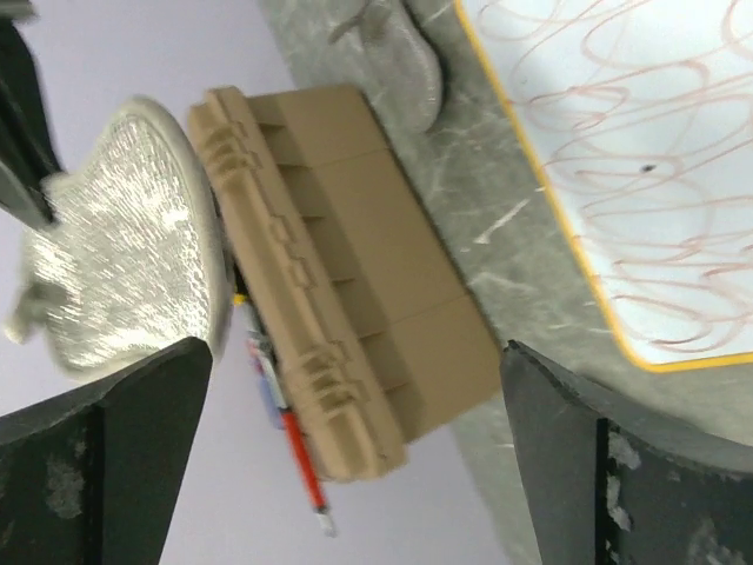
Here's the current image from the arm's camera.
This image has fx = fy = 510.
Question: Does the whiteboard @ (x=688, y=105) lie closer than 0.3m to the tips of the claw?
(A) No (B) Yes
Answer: B

